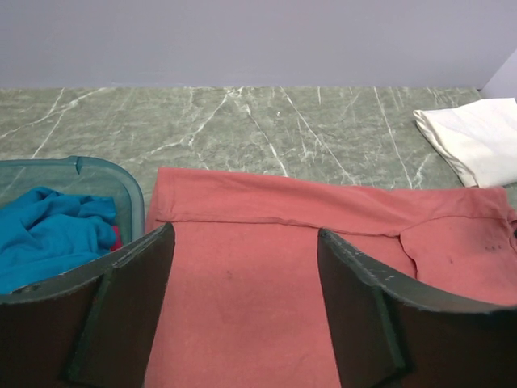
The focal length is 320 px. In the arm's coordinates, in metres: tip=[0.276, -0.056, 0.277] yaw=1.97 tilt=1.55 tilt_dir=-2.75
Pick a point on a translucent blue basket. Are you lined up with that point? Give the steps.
Translucent blue basket: pixel (85, 175)
Going straight down, the gripper lands at: (210, 353)
Gap right in the picture ≈ -0.175 m
Gap up in the picture ≈ 0.178 m
Picture right, in the arm's axes = (cos(yaw), sin(yaw)) = (cos(1.97), sin(1.97)) = (-0.389, 0.921)
Picture up, in the arm's axes = (-sin(yaw), cos(yaw)) = (-0.921, -0.389)
Move = gap right * picture right + gap up * picture up = -0.175 * (-0.389, 0.921) + 0.178 * (-0.921, -0.389) = (-0.096, -0.230) m
Goal = tip + move = (0.276, -0.056) + (-0.096, -0.230) = (0.180, -0.286) m
Distance to move = sqrt((-0.096)^2 + (-0.230)^2) = 0.249 m
Lined up (within 0.02 m)? 0.249 >= 0.02, so no
